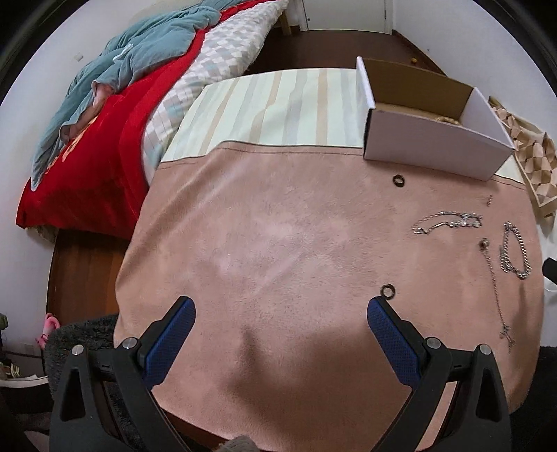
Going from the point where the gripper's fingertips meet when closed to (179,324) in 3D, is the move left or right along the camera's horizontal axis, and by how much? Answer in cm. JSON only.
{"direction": "left", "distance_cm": 4.9}

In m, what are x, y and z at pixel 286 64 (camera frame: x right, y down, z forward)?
(0.044, -1.149, 1.086)

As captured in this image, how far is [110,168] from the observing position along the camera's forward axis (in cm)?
27.9

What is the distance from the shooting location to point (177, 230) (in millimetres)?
220

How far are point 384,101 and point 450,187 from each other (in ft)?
0.497

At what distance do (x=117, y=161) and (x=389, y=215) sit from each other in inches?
15.90

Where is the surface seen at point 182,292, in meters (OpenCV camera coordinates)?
(-0.098, 0.057, 0.194)

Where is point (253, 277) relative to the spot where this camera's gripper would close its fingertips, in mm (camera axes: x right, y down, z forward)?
(-23, 3, 57)

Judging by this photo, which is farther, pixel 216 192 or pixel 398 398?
pixel 216 192

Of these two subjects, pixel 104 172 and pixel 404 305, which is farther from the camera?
pixel 104 172

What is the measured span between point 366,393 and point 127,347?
0.176 metres

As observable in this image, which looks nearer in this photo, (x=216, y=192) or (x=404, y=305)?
(x=404, y=305)

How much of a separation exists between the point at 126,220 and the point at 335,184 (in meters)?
0.461

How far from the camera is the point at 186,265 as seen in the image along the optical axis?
0.668ft

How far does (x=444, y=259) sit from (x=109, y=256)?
116.6 centimetres

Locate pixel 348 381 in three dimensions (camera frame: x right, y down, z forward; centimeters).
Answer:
(5.7, 12.1, 14.1)

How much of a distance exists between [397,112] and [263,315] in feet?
0.686

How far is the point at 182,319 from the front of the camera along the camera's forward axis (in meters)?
0.094

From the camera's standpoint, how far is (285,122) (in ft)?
0.790

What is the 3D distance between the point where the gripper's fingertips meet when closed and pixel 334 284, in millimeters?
62

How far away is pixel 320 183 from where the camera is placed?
8.16 inches

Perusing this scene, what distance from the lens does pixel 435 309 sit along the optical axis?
14.4 centimetres

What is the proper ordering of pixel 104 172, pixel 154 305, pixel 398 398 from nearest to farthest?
1. pixel 398 398
2. pixel 154 305
3. pixel 104 172

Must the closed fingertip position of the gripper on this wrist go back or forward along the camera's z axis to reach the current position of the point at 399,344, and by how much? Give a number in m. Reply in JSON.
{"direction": "back", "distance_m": 0.058}

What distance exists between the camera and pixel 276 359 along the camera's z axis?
15.9 centimetres

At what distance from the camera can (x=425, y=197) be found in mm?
180

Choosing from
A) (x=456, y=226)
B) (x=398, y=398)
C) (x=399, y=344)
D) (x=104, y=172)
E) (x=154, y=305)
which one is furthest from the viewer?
(x=104, y=172)
